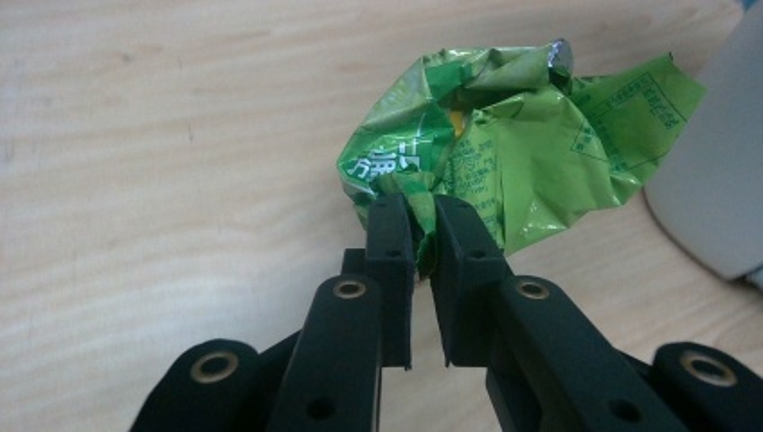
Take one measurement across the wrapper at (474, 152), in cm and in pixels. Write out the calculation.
Real span: about 9.8 cm
Edges: (340, 173), (686, 120)
Apparent span = sqrt((686 - 340)^2 + (173 - 120)^2) = 350 px
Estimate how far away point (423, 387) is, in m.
0.15
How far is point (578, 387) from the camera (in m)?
0.05
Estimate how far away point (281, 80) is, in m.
0.24
